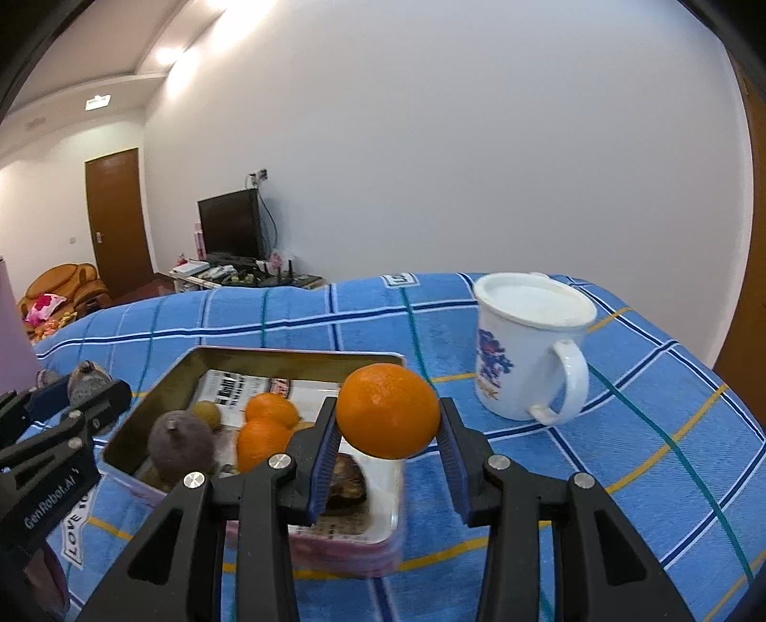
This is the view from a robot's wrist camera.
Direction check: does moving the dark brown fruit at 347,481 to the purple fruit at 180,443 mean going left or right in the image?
left

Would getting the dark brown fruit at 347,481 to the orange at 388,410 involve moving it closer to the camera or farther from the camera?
closer

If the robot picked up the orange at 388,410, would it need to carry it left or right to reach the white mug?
right

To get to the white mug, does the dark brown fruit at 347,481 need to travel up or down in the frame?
up

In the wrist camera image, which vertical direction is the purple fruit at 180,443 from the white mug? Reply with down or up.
down

